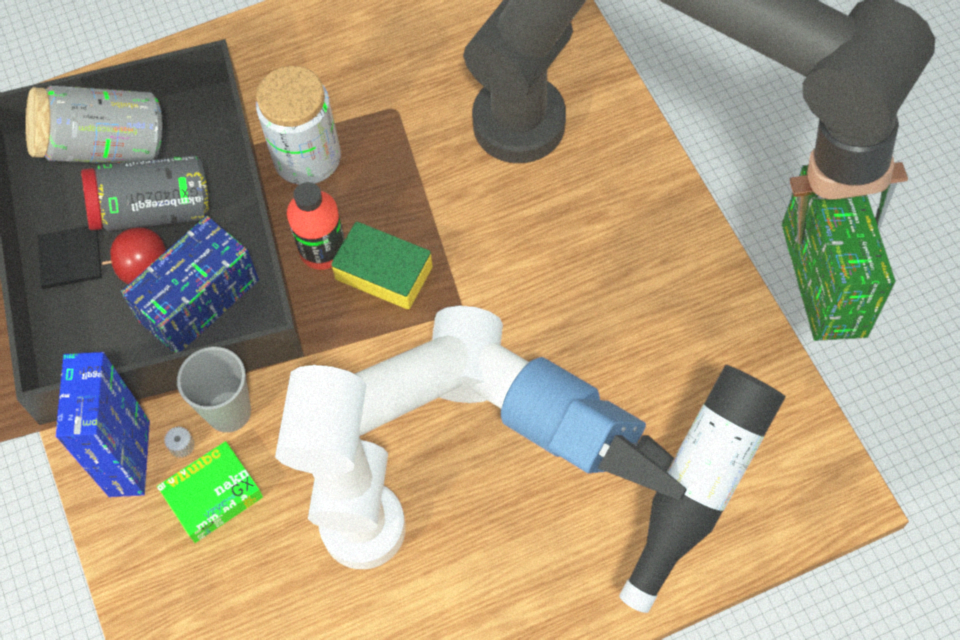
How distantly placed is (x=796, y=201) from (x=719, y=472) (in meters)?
0.429

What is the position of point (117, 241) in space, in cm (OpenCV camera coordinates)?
(-40.7, -8.8, 153.0)

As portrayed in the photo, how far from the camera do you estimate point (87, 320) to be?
1.556 metres

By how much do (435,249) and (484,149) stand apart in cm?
14.4

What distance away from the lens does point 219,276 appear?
1494 mm

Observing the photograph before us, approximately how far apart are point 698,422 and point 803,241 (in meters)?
0.333

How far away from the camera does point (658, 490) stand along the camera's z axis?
47.12 inches

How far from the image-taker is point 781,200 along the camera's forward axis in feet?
7.950

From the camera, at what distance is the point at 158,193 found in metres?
1.521

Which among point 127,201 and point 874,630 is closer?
point 127,201

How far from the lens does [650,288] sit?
155.5 cm

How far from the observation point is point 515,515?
1444mm

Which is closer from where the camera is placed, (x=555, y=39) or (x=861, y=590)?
(x=555, y=39)

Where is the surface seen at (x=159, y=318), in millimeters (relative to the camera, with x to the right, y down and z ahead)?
(-346, -2, 1472)

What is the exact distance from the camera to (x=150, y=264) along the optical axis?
5.007ft

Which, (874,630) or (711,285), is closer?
(711,285)

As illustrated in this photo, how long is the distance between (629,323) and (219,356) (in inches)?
17.94
